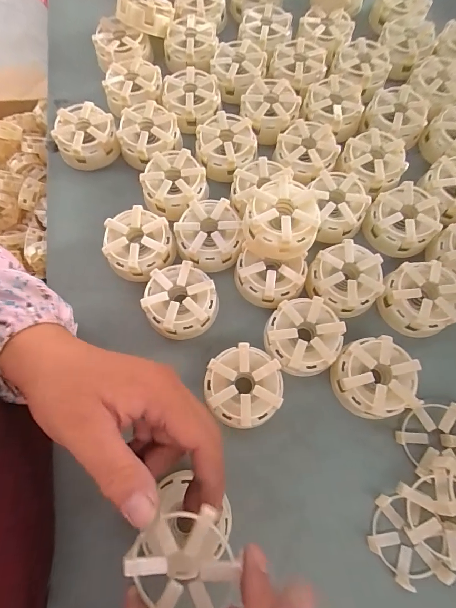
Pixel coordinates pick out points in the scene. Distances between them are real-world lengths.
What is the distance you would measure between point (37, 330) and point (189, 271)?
0.433ft

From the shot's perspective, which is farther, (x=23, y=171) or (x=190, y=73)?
(x=23, y=171)

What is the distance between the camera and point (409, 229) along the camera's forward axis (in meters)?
0.323

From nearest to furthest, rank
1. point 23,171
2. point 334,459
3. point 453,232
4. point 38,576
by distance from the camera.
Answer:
point 38,576 → point 334,459 → point 453,232 → point 23,171

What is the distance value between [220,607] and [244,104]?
41.7 cm

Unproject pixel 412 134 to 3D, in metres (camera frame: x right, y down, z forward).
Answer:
(0.197, -0.182, 0.367)

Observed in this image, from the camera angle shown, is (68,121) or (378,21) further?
(378,21)

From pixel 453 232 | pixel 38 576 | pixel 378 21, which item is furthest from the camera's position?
pixel 378 21

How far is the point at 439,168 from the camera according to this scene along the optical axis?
13.49 inches

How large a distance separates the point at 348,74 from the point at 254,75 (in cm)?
10.6

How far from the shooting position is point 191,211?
33.6 centimetres

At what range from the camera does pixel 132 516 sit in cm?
16.7

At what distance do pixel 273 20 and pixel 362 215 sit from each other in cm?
26.3

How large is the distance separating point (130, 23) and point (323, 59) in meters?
0.225

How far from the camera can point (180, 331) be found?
30.1 cm

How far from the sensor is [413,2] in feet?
1.329

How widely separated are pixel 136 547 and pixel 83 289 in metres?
0.231

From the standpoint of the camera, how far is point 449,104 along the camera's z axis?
0.364 meters

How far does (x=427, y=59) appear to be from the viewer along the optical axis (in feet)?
1.257

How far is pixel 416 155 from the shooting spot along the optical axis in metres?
0.375

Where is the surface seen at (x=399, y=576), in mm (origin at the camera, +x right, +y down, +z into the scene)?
(126, 200, 252)

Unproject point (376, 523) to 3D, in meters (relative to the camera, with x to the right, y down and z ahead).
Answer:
(0.116, 0.171, 0.267)

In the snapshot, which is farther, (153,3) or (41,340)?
(153,3)
